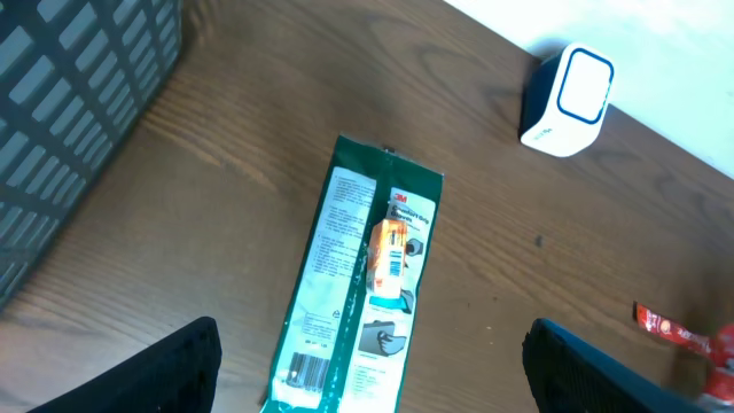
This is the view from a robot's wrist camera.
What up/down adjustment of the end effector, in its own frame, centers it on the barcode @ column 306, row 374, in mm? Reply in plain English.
In the gripper's own frame, the vertical correction needed to align with the barcode @ column 306, row 374 is 228 mm down.

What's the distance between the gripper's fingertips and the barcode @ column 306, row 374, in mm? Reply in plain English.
From the end effector fingertips to the barcode @ column 306, row 374 it is 295 mm.

